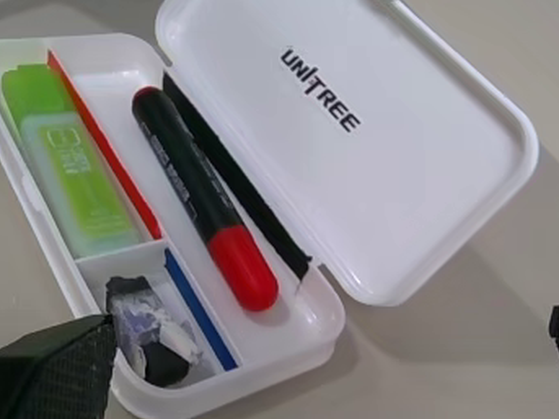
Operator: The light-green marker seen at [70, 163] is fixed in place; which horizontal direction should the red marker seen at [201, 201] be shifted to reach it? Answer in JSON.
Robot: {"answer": "left"}
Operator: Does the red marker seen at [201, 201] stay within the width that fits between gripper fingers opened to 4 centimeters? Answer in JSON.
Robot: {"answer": true}
